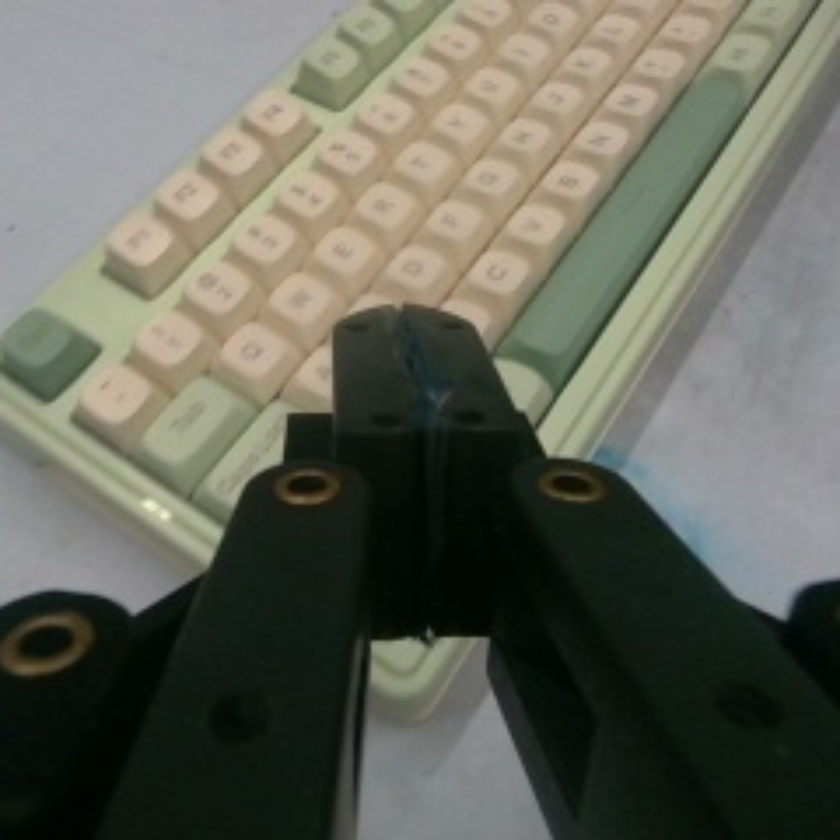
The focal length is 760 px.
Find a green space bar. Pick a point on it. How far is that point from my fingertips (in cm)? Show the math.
Where the fingertips would meet: pixel (391, 388), depth ≈ 10.8 cm
Green space bar: pixel (551, 341), depth ≈ 18.0 cm
Ahead = object depth - fingertip depth = 18.0 - 10.8 = 7.2 cm
Right of the fingertips ≈ 4.1 cm
Down from the fingertips ≈ -1.4 cm
Straight-line distance = sqrt(ahead^2 + right^2 + down^2) = sqrt(7.2^2 + 4.1^2 + (-1.4)^2) = 8.4 cm
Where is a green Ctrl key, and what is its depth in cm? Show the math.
Pixel: (43, 348)
Edges: (15, 323), (72, 380)
Size in the image = sqrt((72 - 15)^2 + (380 - 323)^2) = 81 px
Physical size ≈ 2.0 cm
Depth = focal length * physical size / size in the image = 760 * 2.0 / 81 = 18.8 cm
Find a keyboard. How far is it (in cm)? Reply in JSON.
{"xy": [495, 162], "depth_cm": 21.1}
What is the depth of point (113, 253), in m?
0.198
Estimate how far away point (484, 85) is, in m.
0.226
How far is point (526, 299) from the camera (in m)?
0.192
